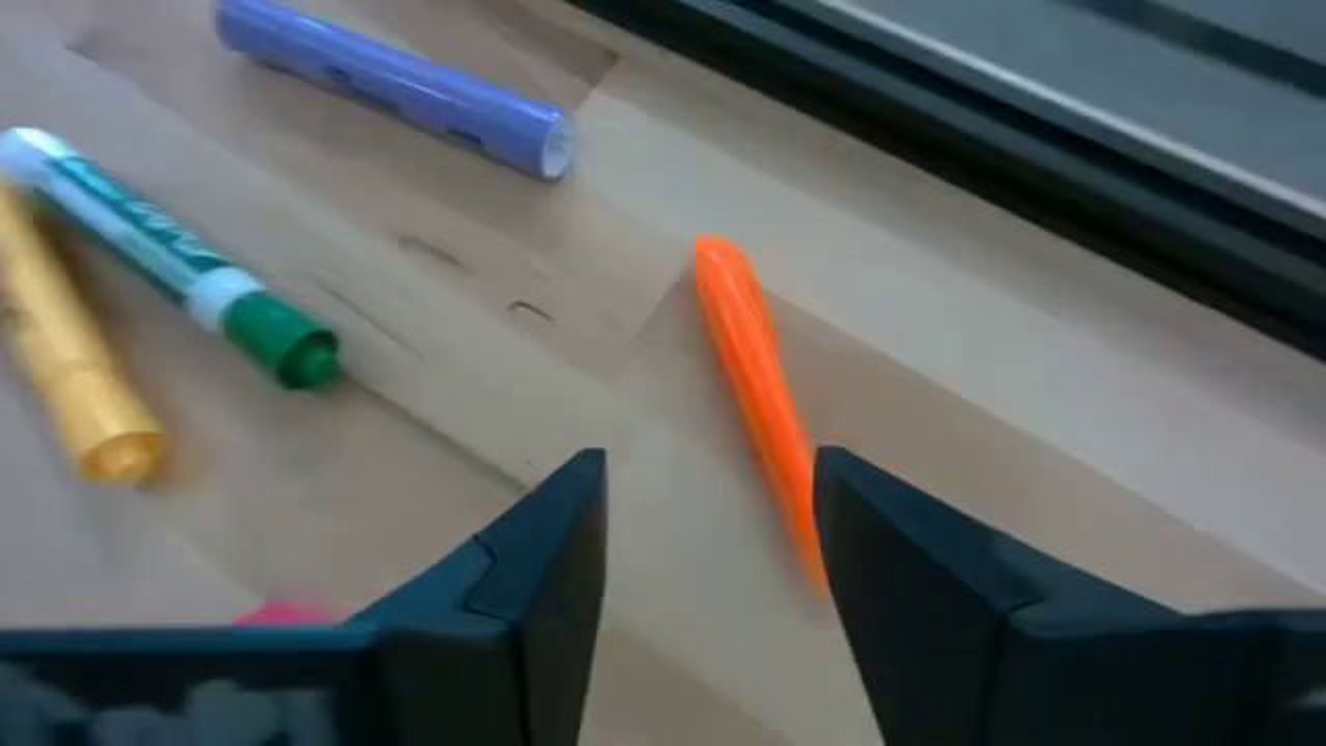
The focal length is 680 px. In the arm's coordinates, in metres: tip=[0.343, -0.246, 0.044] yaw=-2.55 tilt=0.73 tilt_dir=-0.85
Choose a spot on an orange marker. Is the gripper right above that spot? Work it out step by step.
Orange marker: at (751, 405)
Going straight down, the gripper lands at: (730, 526)
Offset right in the image ≈ 0.007 m
Offset up in the image ≈ 0.028 m
Image right, in the arm's axes = (cos(yaw), sin(yaw)) = (cos(-2.55), sin(-2.55)) = (-0.830, -0.558)
Image up, in the arm's axes = (-sin(yaw), cos(yaw)) = (0.558, -0.830)
Move = offset right * image right + offset up * image up = 0.007 * (-0.830, -0.558) + 0.028 * (0.558, -0.830) = (0.010, -0.027) m
Goal = tip + move = (0.343, -0.246) + (0.010, -0.027) = (0.353, -0.273) m
Distance to move = sqrt(0.010^2 + (-0.027)^2) = 0.029 m
Lined up (within 0.02 m)? 0.029 >= 0.02, so no
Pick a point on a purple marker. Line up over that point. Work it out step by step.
Purple marker: at (394, 83)
Going straight down, the gripper lands at: (730, 526)
Offset right in the image ≈ -0.087 m
Offset up in the image ≈ 0.118 m
Image right, in the arm's axes = (cos(yaw), sin(yaw)) = (cos(-2.55), sin(-2.55)) = (-0.830, -0.558)
Image up, in the arm's axes = (-sin(yaw), cos(yaw)) = (0.558, -0.830)
Move = offset right * image right + offset up * image up = -0.087 * (-0.830, -0.558) + 0.118 * (0.558, -0.830) = (0.138, -0.049) m
Goal = tip + move = (0.343, -0.246) + (0.138, -0.049) = (0.481, -0.295) m
Distance to move = sqrt(0.138^2 + (-0.049)^2) = 0.146 m
Lined up already (within 0.02 m)? 0.146 >= 0.02, so no
